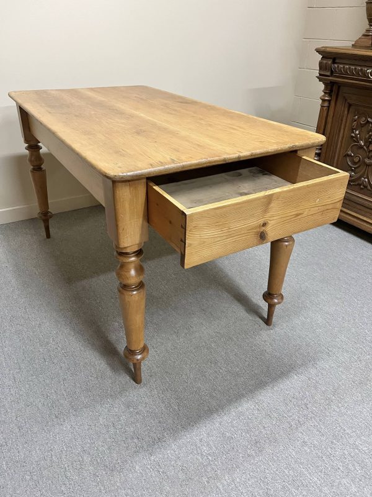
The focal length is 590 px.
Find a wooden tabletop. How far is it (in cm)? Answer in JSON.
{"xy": [153, 128], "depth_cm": 242.2}
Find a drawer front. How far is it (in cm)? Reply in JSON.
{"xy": [250, 211], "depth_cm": 201.6}
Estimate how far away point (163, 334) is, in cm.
270.8
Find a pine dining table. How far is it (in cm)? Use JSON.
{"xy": [180, 180], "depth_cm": 241.7}
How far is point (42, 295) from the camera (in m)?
2.956
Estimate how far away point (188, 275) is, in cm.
315.8
